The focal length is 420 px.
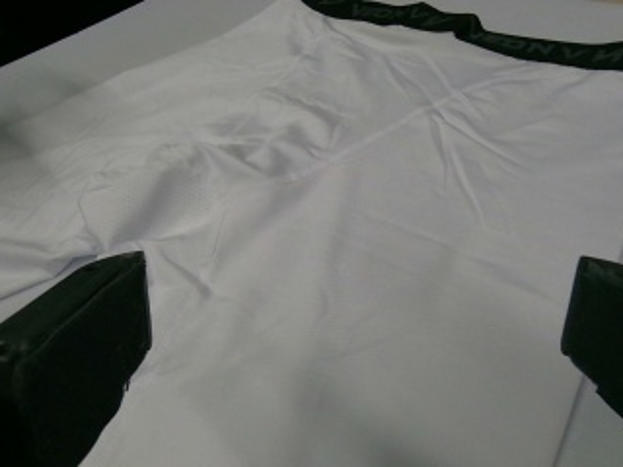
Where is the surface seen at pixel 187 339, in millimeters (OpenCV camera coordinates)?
(-55, 47, 188)

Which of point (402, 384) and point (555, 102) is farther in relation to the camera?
point (555, 102)

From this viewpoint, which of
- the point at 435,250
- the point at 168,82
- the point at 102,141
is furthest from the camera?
the point at 168,82

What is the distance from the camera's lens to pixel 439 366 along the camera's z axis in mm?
160

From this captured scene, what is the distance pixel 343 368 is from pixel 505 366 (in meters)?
0.060

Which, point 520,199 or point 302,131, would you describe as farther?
point 302,131

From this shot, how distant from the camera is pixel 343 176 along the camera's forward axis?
24.0 cm

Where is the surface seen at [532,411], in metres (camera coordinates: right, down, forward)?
(0.075, 0.061, 0.143)

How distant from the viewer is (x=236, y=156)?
26.0 cm

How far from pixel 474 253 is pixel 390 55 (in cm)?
19.6

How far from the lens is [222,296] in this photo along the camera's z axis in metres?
0.201

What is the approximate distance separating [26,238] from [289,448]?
0.213 meters

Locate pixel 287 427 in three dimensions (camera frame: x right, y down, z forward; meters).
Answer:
(-0.009, 0.072, 0.156)

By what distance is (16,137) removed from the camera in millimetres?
356

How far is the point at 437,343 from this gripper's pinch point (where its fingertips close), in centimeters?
7.7

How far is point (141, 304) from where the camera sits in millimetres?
76

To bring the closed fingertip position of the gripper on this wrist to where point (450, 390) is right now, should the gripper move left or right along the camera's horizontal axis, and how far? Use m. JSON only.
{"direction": "right", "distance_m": 0.041}

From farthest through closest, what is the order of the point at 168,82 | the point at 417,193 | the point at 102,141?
the point at 168,82
the point at 102,141
the point at 417,193

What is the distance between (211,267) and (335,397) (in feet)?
0.302

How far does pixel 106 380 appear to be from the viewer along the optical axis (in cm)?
6.6

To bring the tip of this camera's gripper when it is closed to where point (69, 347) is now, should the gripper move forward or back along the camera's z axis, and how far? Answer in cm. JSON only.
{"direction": "back", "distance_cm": 5.5}

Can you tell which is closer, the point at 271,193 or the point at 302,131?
the point at 271,193

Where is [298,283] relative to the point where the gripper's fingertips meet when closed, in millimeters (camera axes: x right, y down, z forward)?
(-15, 17, 85)

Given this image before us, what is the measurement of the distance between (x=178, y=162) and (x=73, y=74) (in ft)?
0.894

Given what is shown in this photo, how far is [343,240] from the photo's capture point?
0.210 meters

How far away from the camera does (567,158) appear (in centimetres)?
21.9

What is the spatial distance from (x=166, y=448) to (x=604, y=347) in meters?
0.148
